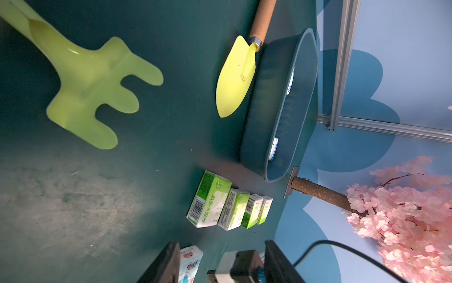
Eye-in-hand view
Relative to my gripper, is the yellow-green trowel at [236, 76] on the left or the right?
Right.

Relative to my gripper, is the box at [268, 98] on the left or the right?
Right.

Relative to my gripper, is the green plastic rake at [90, 90] on the left or the right?
Left.

by how far is the green plastic rake at [90, 90] above or below the gripper axis in the wrist cam image
0.074 meters up.

